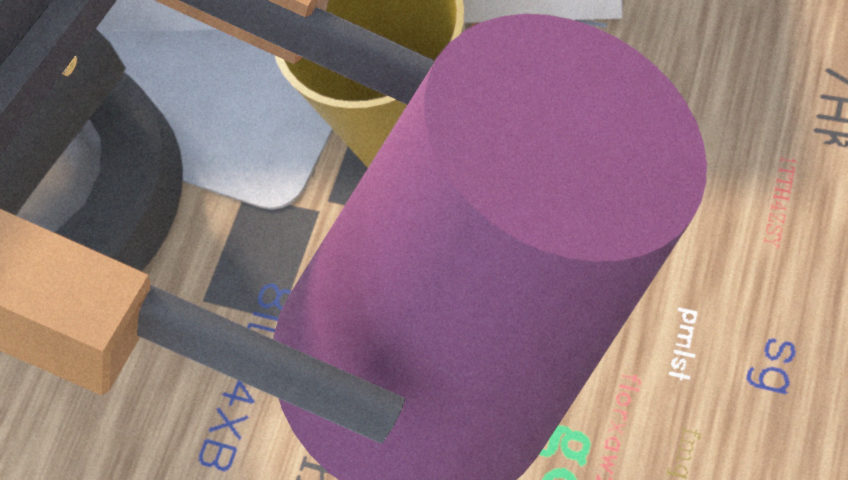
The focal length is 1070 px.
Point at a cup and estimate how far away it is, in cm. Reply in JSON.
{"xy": [496, 247], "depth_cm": 16.5}
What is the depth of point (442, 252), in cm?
17.3
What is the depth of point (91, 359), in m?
0.18
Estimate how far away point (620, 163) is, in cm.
17.5
